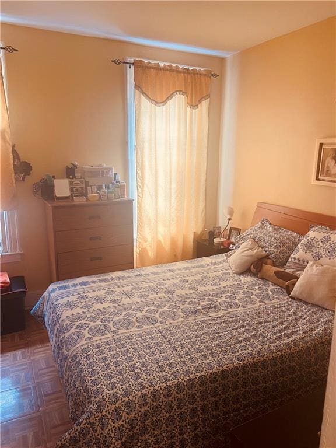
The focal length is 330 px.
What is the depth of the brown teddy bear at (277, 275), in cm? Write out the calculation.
Opposite edges: (252, 263), (294, 287)
True span ≈ 37.1 cm
Span in the image = sqrt((294 - 252)^2 + (287 - 263)^2) = 48 px
Depth = focal length * true span / span in the image = 330 * 37.1 / 48 = 255.1 cm
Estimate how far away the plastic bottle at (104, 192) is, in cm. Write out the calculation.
Opposite edges: (103, 184), (103, 200)
True span ≈ 15.5 cm
Span in the image = 200 - 184 = 16 px
Depth = focal length * true span / span in the image = 330 * 15.5 / 16 = 319.7 cm
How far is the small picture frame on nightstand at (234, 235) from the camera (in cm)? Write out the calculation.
Opposite edges: (235, 227), (232, 243)
True span ≈ 17.7 cm
Span in the image = sqrt((235 - 232)^2 + (243 - 227)^2) = 16 px
Depth = focal length * true span / span in the image = 330 * 17.7 / 16 = 365.1 cm
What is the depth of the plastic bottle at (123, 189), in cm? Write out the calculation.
Opposite edges: (122, 181), (123, 198)
True span ≈ 16.7 cm
Span in the image = sqrt((123 - 122)^2 + (198 - 181)^2) = 17 px
Depth = focal length * true span / span in the image = 330 * 16.7 / 17 = 324.2 cm
